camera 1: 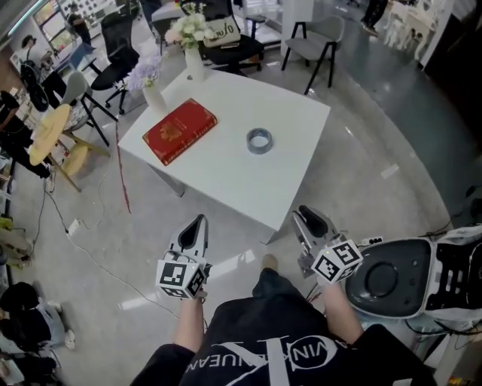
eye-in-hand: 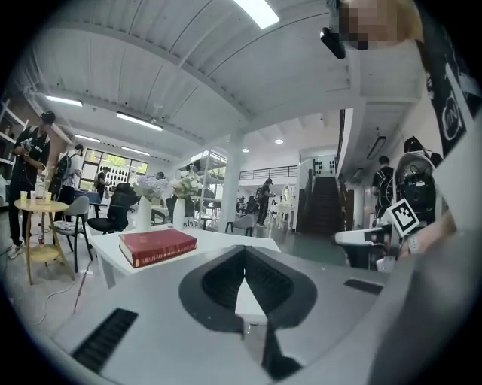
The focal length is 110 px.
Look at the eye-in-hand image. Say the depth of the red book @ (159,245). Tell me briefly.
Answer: Estimated at 12.5 inches.
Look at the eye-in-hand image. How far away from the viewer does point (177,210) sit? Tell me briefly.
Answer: Somewhere near 26.4 inches.
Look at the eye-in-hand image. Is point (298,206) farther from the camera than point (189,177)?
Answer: Yes.
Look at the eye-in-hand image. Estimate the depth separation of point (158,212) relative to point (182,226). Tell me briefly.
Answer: About 50.2 inches further away.
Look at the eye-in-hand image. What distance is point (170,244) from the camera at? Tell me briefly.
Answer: 13.6 inches or so.
